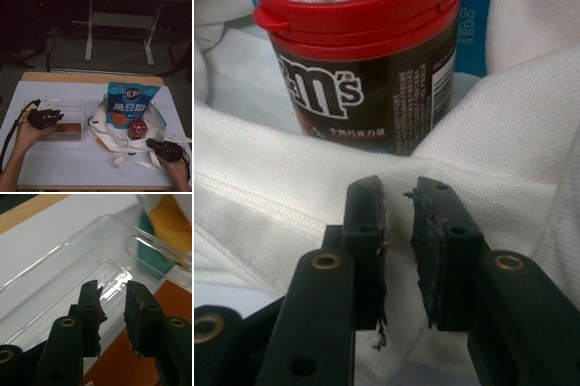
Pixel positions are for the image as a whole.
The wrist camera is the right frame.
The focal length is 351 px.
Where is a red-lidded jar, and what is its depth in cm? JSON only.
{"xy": [363, 73], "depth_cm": 10.0}
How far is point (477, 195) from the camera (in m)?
0.09
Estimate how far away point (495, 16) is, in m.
0.13
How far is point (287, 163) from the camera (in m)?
0.10
